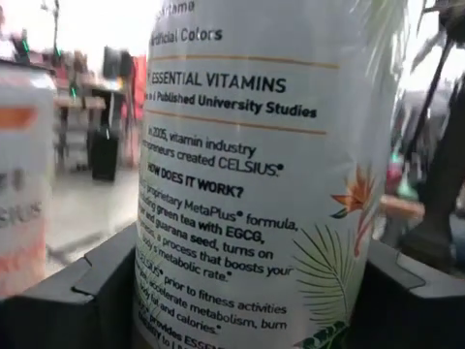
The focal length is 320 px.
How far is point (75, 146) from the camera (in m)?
3.84
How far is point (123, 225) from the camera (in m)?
2.62
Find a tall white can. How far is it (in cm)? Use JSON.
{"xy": [272, 76], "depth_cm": 5.3}
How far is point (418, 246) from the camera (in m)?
0.55
